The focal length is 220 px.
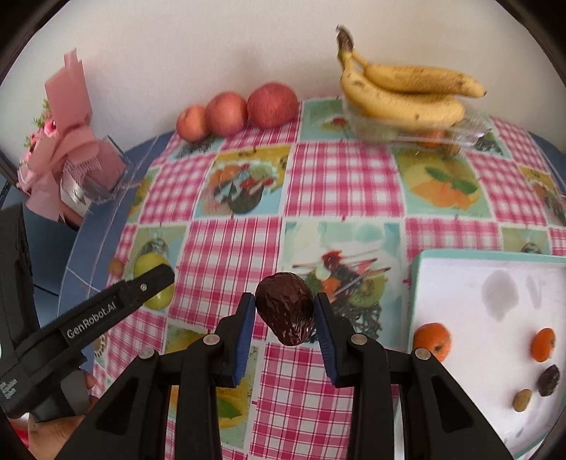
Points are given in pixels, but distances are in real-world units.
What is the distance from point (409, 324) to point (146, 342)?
0.277 m

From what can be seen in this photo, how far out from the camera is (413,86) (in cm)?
17.1

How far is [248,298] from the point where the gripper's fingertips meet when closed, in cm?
3.2

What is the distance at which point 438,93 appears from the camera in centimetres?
16.8

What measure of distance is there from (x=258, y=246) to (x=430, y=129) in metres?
0.232

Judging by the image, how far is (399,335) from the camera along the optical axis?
5.93 inches

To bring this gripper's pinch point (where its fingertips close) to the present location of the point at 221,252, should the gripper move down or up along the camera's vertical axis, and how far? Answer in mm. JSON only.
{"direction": "up", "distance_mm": 26}

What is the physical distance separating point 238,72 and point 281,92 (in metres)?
0.117

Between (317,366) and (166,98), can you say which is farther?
(166,98)

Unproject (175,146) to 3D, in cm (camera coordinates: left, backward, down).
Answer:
(21.6, -37.2, -19.7)

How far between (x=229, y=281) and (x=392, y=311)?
157 mm

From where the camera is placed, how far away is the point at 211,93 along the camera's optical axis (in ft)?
1.084

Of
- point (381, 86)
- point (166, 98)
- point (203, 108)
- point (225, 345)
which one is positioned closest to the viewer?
point (225, 345)

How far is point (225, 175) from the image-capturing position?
0.272 meters

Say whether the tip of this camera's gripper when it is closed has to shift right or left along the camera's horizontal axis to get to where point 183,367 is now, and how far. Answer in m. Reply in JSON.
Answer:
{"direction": "left", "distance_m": 0.033}

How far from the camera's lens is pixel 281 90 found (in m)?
0.258

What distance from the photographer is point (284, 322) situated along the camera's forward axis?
0.106m

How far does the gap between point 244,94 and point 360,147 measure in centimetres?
24.5

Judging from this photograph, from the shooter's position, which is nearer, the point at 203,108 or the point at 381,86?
the point at 381,86

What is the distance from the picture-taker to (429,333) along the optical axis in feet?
0.395

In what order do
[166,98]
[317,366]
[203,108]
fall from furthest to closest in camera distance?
1. [166,98]
2. [203,108]
3. [317,366]

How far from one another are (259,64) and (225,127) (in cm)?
13.3

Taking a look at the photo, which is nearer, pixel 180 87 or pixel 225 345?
pixel 225 345

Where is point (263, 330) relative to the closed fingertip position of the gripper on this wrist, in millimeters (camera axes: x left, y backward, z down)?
(18, -55, 42)

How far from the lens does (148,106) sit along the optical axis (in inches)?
13.91

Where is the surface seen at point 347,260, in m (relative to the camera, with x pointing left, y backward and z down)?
(-0.059, -0.190, 0.016)

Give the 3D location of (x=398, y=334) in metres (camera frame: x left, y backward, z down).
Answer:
(-0.097, -0.152, 0.076)
